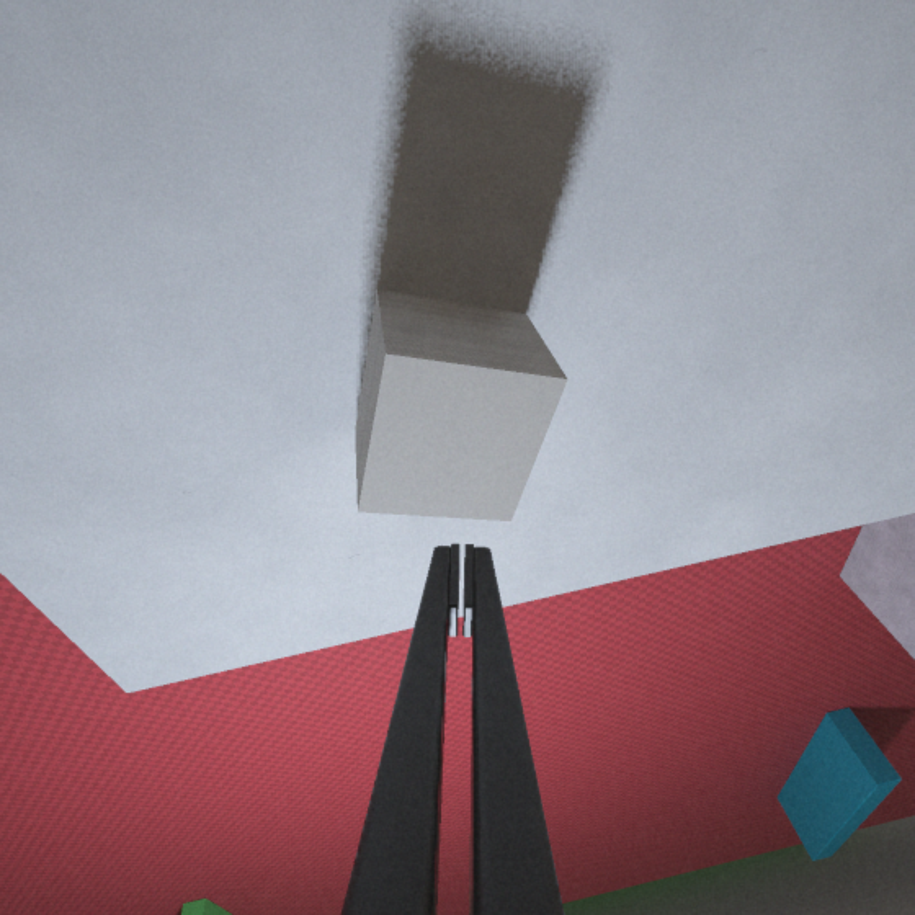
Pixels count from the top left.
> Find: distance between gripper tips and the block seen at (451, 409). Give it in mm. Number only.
48
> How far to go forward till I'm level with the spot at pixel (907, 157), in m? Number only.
0.127
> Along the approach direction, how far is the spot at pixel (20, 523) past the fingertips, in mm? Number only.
58
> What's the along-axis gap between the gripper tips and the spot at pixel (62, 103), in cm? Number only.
7.9
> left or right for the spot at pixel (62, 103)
left
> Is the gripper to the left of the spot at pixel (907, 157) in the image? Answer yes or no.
Yes.
